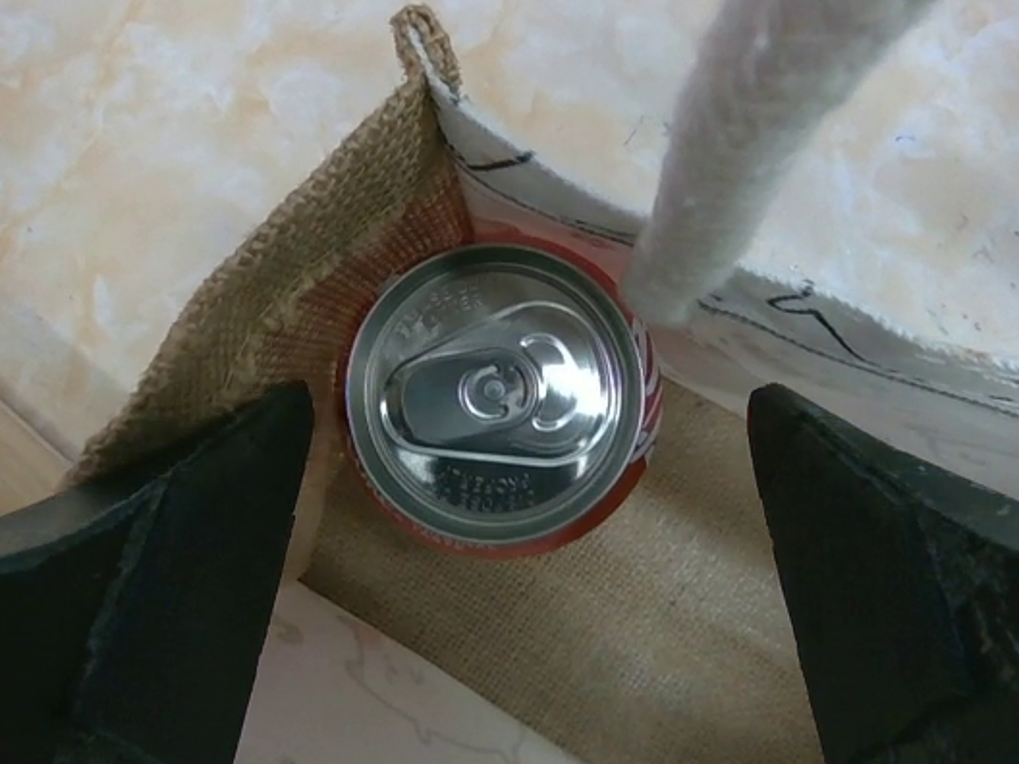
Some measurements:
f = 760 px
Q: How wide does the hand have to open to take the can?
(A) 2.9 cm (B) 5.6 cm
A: B
